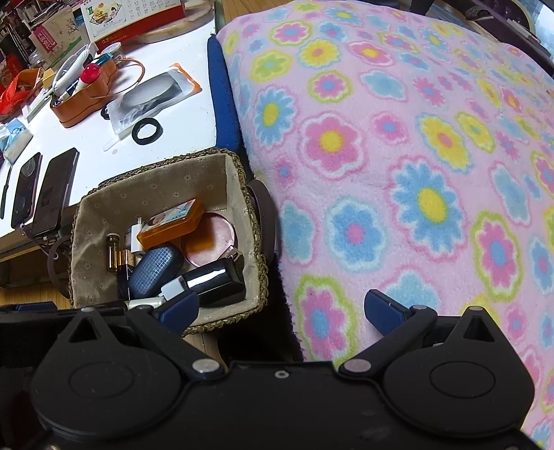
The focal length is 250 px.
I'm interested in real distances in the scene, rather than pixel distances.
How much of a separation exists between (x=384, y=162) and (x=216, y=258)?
231 mm

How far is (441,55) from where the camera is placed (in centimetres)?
30.5

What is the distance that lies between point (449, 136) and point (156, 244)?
355mm

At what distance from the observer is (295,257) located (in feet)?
0.742

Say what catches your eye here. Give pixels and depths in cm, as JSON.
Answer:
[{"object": "flowered blanket", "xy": [415, 172], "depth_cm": 19.4}]

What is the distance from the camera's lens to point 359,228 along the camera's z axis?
0.641 feet

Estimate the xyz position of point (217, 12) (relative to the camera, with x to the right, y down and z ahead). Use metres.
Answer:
(-0.217, -0.708, 0.607)

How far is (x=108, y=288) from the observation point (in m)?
0.277

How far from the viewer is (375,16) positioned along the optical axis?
33.7cm

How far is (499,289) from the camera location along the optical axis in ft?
0.519

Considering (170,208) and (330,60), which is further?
(170,208)

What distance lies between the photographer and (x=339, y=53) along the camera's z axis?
0.877ft

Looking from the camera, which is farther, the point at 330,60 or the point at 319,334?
the point at 330,60

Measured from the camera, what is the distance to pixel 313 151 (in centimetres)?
22.5

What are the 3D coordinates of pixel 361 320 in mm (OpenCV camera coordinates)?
(57, 67, 175)

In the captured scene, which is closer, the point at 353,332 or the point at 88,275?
the point at 353,332

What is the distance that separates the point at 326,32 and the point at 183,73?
262mm

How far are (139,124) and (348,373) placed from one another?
17.03 inches
